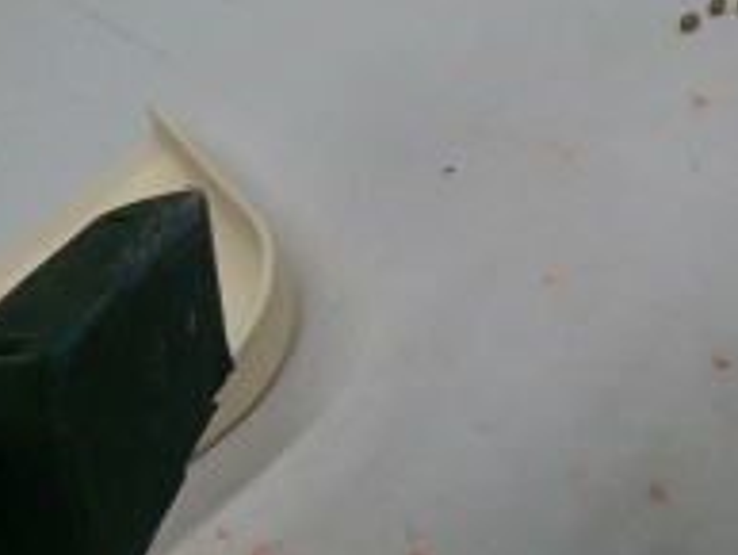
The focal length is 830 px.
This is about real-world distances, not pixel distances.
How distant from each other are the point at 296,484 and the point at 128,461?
0.09 meters

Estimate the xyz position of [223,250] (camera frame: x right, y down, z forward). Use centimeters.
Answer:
(-3.6, -0.7, 21.6)

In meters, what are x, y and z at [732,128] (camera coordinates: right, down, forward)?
(0.085, -0.035, 0.185)

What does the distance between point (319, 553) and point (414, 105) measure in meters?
0.12

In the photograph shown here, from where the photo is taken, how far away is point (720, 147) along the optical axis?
183 millimetres

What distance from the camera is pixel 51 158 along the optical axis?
26.9cm

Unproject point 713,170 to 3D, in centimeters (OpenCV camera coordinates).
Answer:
(7.8, -2.4, 18.1)

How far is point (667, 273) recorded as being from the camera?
0.17 m

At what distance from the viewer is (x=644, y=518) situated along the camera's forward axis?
0.14 meters

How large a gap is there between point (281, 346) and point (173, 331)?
0.09 metres

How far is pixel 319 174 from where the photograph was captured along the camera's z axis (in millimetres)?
224

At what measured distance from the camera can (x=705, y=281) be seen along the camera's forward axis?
165mm

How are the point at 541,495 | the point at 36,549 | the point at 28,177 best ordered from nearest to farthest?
the point at 36,549
the point at 541,495
the point at 28,177

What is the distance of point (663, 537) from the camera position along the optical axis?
0.14 meters

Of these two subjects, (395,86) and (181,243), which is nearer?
(181,243)

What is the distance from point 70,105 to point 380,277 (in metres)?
0.14

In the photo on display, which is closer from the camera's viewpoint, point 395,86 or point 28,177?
point 395,86

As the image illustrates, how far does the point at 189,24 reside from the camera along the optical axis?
289 mm

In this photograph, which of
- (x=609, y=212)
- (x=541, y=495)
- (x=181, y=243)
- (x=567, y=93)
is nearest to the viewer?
(x=181, y=243)

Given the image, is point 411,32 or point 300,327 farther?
point 411,32

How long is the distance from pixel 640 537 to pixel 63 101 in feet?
0.76

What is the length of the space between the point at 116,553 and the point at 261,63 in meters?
0.20

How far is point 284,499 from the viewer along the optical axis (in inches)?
6.73
